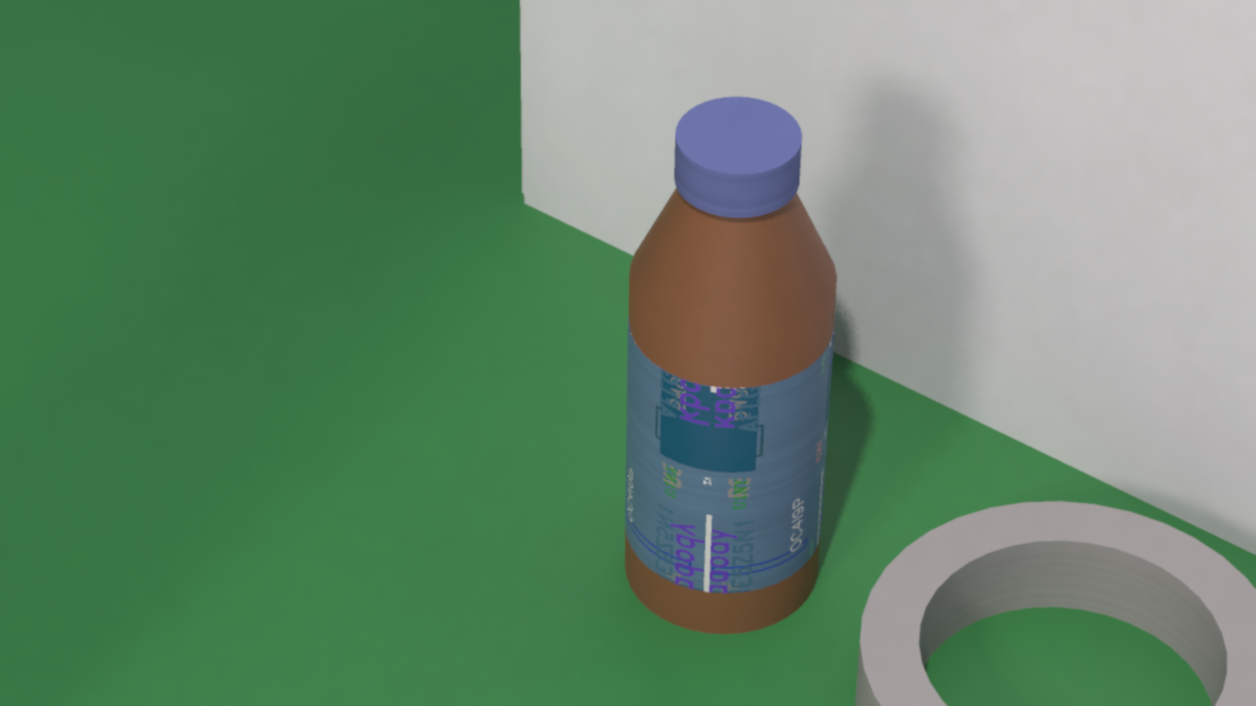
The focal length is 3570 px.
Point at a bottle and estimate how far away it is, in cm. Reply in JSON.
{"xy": [728, 378], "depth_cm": 86.0}
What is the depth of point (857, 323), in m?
0.989
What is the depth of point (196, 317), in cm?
100.9
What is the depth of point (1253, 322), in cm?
89.7
